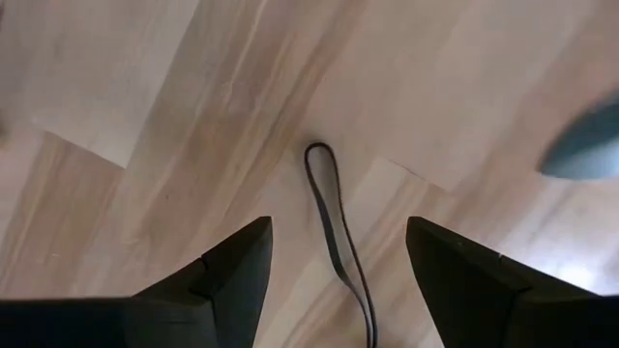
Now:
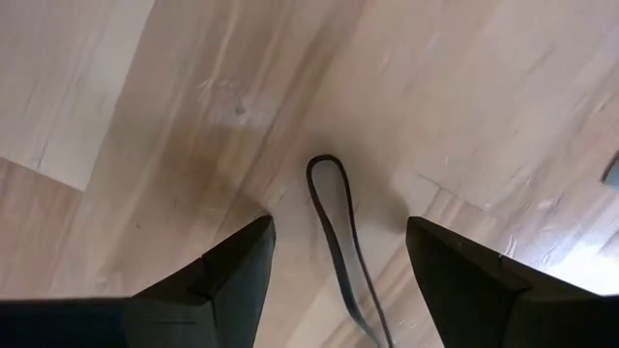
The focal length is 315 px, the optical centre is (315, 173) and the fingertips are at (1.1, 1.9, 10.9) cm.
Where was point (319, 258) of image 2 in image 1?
[313, 228]
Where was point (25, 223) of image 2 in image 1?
[75, 194]
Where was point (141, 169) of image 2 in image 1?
[172, 151]
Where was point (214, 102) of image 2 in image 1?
[232, 100]
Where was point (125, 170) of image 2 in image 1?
[159, 151]
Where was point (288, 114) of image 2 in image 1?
[291, 110]
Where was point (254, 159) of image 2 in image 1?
[263, 145]
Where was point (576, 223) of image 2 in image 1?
[520, 203]
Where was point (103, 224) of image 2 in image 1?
[139, 195]
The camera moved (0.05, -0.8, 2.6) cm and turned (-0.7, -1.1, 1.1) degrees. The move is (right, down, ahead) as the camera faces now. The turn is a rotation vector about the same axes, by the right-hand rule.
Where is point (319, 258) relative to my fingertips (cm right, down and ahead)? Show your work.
Same point in image 1: (313, 228)
Lens distortion: small
Corrected for the turn = (313, 228) rotated by (0.7, 1.1, -1.1) degrees = (320, 224)
Parallax in y = 224 - 258 = -34 px
Pixels from centre = 224 - 173 = 51 px
Depth = (focal length * move down - pixels from centre * move ahead) / parallax = (315 * (-0.8) - 51 * 2.6) / (-34) = (-252 - 132.6) / (-34) = -384.6 / (-34) = 11.3 cm
Right of the camera = (x - centre x) * depth / focal length = (319 - 315) * 11.3 / 315 = 0.1 cm
Down from the camera = (y - centre y) * depth / focal length = (258 - 173) * 11.3 / 315 = 3.0 cm
Offset = (right, down, depth) - fingertips = (0.1, 3.0, 11.3) - (1.1, 1.9, 10.9) = (-1.0, 1.1, 0.4) cm
Would the fingertips close on that exact spot? maybe
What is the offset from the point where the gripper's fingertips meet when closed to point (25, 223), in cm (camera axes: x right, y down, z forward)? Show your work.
Same point in image 1: (75, 194)
Lens distortion: small
Corrected for the turn = (75, 194) rotated by (0.7, 1.1, -1.1) degrees = (85, 194)
Parallax in x = 85 - 25 = 60 px
Pixels from centre = 85 - 315 = -230 px
Depth = (focal length * move right - pixels from centre * move ahead) / parallax = (315 * 0.05 - (-230) * 2.6) / 60 = (15.75 - (-598)) / 60 = 613.75 / 60 = 10.2 cm
Right of the camera = (x - centre x) * depth / focal length = (25 - 315) * 10.2 / 315 = -9.4 cm
Down from the camera = (y - centre y) * depth / focal length = (223 - 173) * 10.2 / 315 = 1.6 cm
Offset = (right, down, depth) - fingertips = (-9.4, 1.6, 10.2) - (1.1, 1.9, 10.9) = (-10.5, -0.3, -0.7) cm
Would the fingertips close on that exact spot? no
